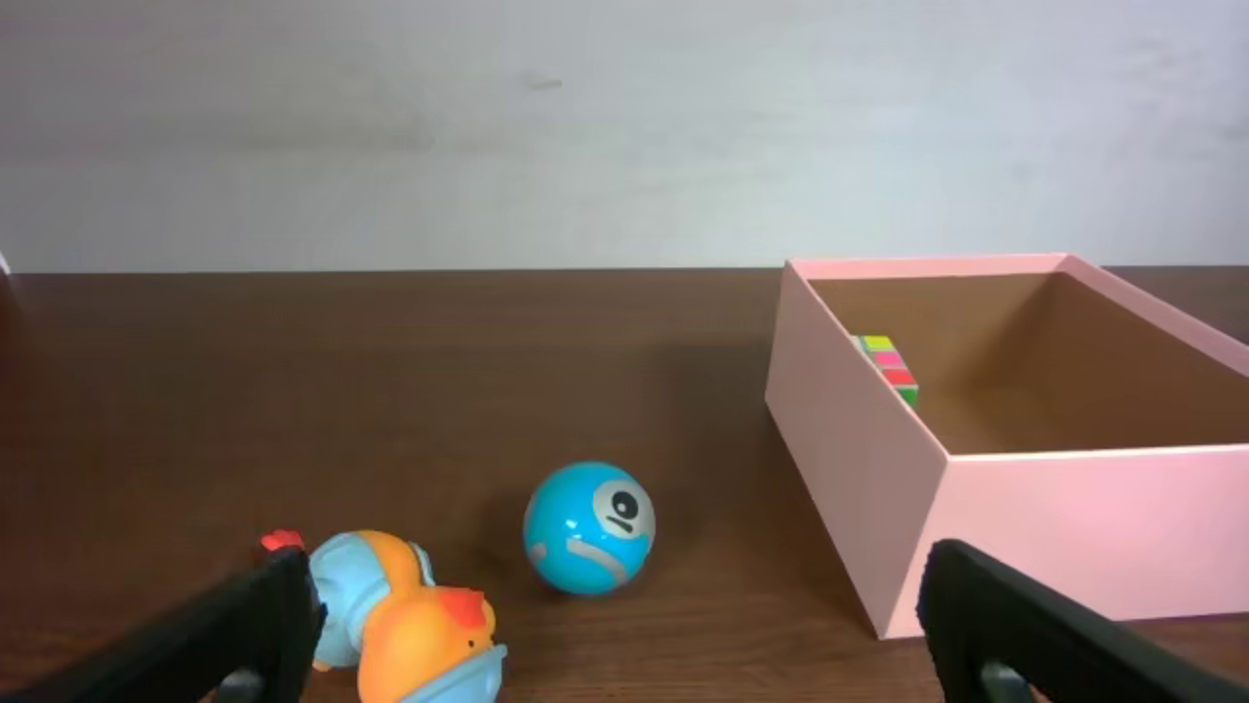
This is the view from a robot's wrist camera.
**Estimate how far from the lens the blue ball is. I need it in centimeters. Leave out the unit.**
26.1

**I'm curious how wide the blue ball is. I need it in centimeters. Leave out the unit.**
5.6

